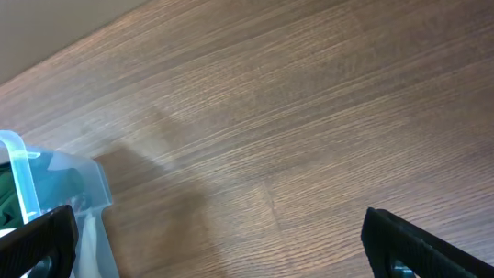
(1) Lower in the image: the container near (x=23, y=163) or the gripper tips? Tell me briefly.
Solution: In the image, the gripper tips appear lower than the container near (x=23, y=163).
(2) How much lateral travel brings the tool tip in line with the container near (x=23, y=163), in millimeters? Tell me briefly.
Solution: Looks like 126 millimetres to the left.
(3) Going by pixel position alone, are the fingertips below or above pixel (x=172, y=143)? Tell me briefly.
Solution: The fingertips appear below pixel (x=172, y=143) in the picture.
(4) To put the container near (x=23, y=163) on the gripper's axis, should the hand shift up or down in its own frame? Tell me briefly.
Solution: It's down.
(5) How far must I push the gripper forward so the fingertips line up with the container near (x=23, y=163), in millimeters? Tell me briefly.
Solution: 79 millimetres more.
